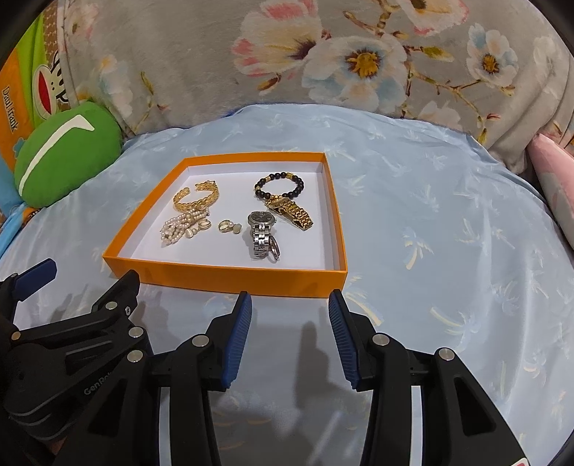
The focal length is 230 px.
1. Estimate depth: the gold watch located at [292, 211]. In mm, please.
226 mm
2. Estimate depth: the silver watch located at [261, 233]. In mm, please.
190 mm
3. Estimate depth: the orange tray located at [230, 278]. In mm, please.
154 mm
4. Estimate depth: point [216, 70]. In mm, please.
375 mm
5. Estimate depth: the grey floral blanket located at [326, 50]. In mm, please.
330 mm
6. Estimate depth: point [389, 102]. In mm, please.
401 mm
